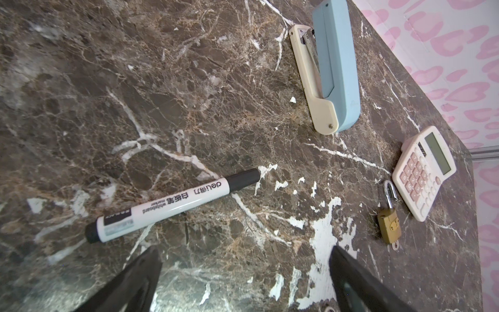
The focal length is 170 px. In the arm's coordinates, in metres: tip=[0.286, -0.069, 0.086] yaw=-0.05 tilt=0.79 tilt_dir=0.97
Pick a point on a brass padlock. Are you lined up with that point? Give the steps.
Brass padlock: pixel (388, 221)
Spot straight below the gripper: (200, 229)
Error right in the picture ~ 0.295 m
Error up in the picture ~ -0.013 m (measured parallel to the ground, though from here the point appears above the landing spot)
Picture right, in the arm's axes = (cos(yaw), sin(yaw)) = (cos(-0.05), sin(-0.05)) = (0.999, -0.050)
Picture up, in the arm's axes = (-sin(yaw), cos(yaw)) = (0.050, 0.999)
Move = error right * picture right + error up * picture up = 0.295 * (0.999, -0.050) + (-0.013) * (0.050, 0.999) = (0.294, -0.028) m
Goal = tip + move = (0.286, -0.069) + (0.294, -0.028) = (0.580, -0.097) m
Length of the move = sqrt(0.294**2 + (-0.028)**2) = 0.295 m
Lined up (within 0.02 m)? 0.295 >= 0.02, so no
